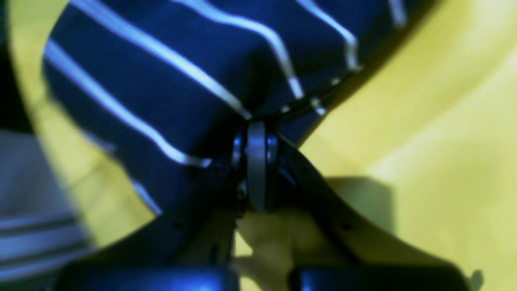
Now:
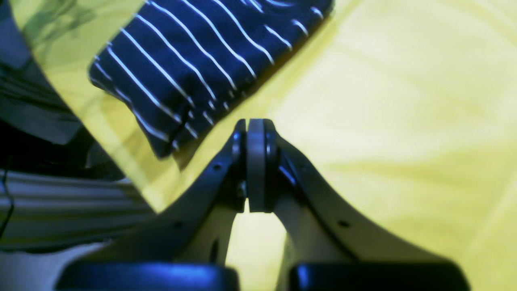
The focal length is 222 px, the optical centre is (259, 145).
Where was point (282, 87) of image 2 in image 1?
[390, 164]
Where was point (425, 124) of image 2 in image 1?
out of view
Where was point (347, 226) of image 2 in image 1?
on the gripper
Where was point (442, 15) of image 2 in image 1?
out of view
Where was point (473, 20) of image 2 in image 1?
out of view
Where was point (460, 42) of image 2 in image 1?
out of view
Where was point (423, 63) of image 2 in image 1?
out of view
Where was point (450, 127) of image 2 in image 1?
out of view
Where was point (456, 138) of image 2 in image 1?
out of view
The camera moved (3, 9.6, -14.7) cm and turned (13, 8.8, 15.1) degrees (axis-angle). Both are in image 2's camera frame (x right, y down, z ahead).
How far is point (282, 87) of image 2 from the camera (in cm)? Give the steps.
Match in image 1: (390, 164)
Lens distortion: small
Corrected for the turn = (390, 164) rotated by (-13, -8.8, -15.1) degrees = (357, 183)
Shift in y = 183 − 87 = 96 px
Pixels from centre = 183 − 145 = 38 px
Depth = (focal length × move down − pixels from centre × move ahead) ÷ shift = (222 × 9.6 − 38 × (-14.7)) ÷ 96 = (2131.2 − (-558.6)) ÷ 96 = 2689.8 ÷ 96 = 28.0 cm
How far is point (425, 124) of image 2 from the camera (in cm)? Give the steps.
Match in image 1: out of view, so can't triangulate
Depth by eye ≈ 24.2 cm
